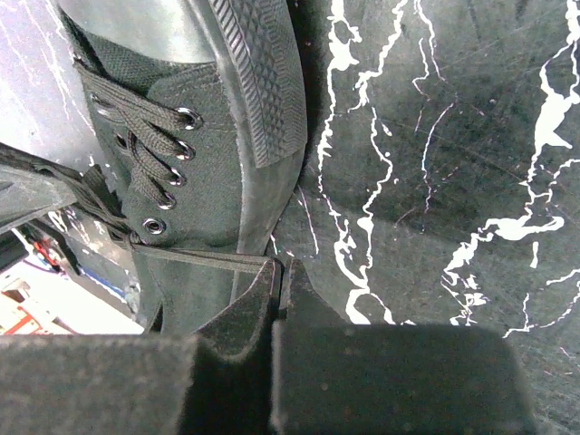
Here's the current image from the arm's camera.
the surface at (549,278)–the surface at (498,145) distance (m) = 0.053
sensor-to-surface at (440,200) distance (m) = 0.138
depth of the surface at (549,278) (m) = 0.131
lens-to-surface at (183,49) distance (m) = 0.108
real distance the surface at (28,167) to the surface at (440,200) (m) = 0.217
